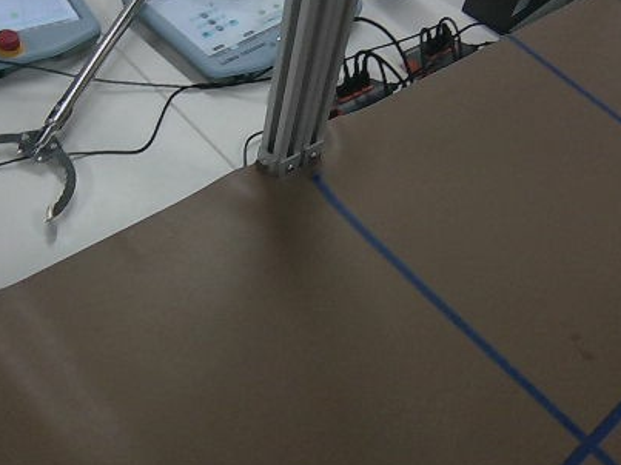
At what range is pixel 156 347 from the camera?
595 millimetres

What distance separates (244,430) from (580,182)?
0.476m

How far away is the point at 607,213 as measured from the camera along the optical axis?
30.92 inches

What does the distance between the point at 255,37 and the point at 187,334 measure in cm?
51.2

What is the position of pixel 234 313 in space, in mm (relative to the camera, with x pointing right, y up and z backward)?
(-66, -71, -627)

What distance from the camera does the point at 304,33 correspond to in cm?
59.2

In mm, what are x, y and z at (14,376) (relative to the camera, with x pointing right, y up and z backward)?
(-232, -113, -558)

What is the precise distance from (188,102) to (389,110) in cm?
26.8

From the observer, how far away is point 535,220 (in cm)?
75.8

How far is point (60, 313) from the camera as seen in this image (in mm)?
596

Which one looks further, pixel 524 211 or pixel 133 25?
pixel 133 25

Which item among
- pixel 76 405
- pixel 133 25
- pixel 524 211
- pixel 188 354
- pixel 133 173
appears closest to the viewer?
pixel 76 405

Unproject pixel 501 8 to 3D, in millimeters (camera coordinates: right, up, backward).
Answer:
(293, 345, -1101)

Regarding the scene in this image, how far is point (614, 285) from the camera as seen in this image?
2.380 ft

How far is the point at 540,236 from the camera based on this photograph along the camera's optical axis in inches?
29.42

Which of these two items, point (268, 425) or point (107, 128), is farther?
point (107, 128)

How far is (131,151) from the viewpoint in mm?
852

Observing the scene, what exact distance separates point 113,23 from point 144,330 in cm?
49.4

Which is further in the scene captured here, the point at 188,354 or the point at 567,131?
the point at 567,131

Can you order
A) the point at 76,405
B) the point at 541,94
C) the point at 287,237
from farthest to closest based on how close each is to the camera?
the point at 541,94 > the point at 287,237 > the point at 76,405

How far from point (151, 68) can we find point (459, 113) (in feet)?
1.338

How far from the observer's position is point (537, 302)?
695 mm

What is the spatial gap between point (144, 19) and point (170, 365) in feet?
1.868
